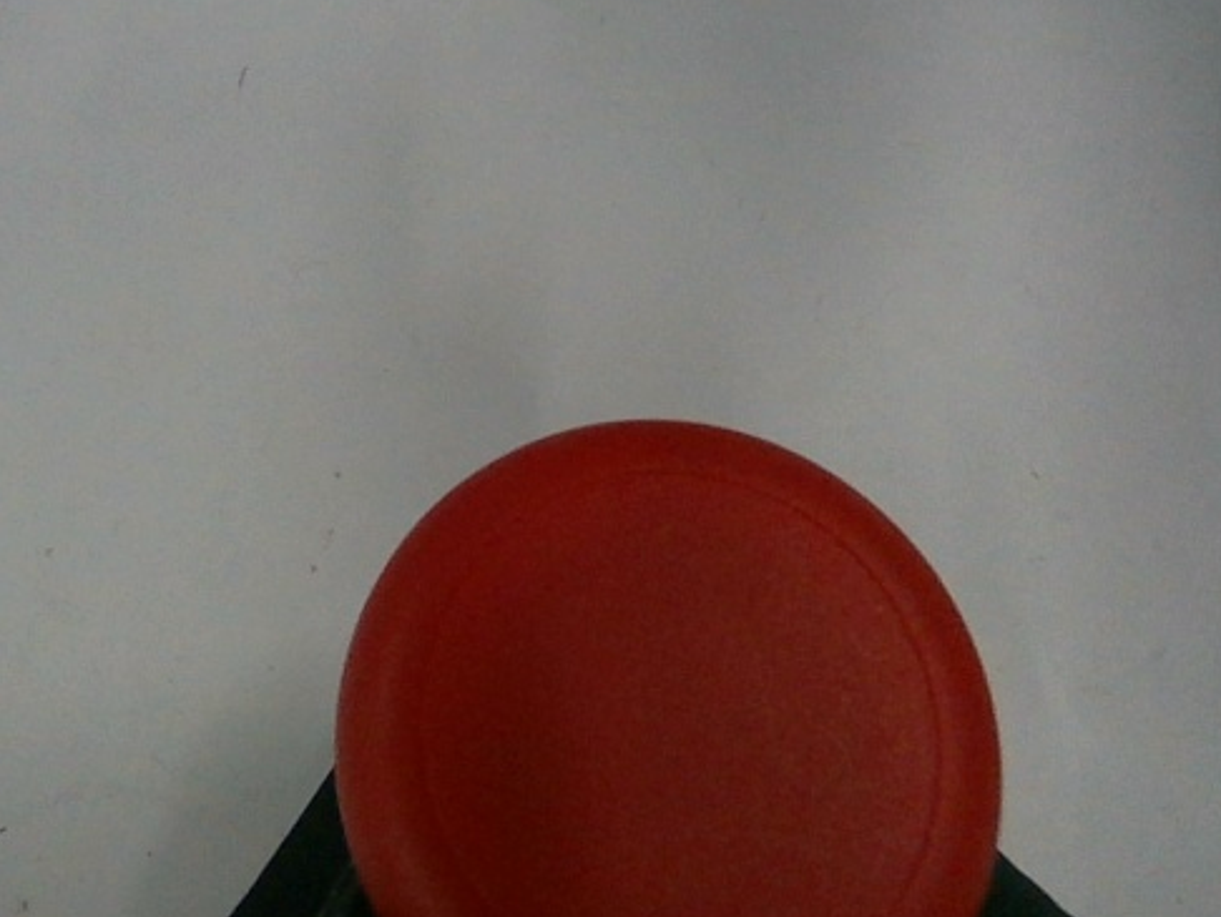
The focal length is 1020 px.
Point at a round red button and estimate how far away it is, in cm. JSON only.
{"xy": [667, 729], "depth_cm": 6.3}
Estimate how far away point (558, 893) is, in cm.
5.9
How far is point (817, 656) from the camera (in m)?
0.064
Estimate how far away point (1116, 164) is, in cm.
17.0
